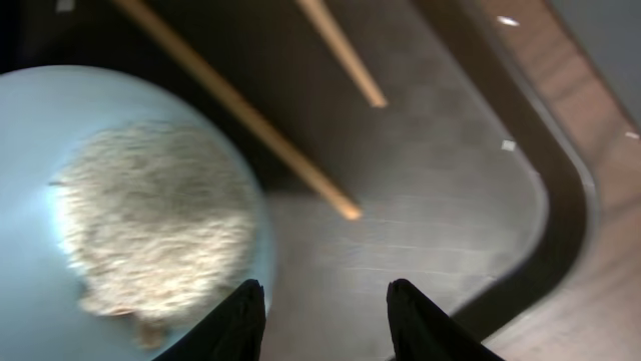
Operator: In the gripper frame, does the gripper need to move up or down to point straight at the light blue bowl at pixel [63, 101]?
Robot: Up
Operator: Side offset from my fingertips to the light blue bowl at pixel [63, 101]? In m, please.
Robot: Left by 0.094 m
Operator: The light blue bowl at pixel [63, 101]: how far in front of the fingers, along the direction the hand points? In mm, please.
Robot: 47 mm
